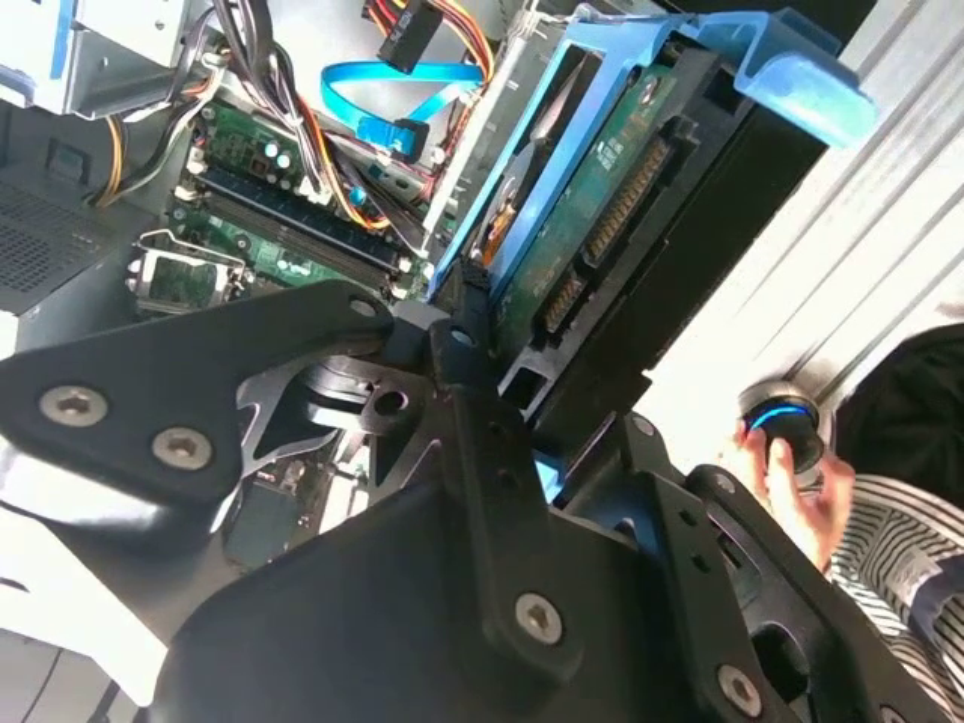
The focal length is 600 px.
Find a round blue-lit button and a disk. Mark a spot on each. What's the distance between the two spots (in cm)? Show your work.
Round blue-lit button: at (784, 430), depth ≈ 47.0 cm
Disk: at (603, 198), depth ≈ 11.9 cm
Gap in the image plane ≈ 23.4 cm
Depth gap = 47.0 - 11.9 = 35.1 cm
Distance = √(gap in the image plane² + depth gap²) = √(23.4² + 35.1²) = 42.2 cm
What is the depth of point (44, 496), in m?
0.062
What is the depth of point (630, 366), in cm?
12.0
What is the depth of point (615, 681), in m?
0.067
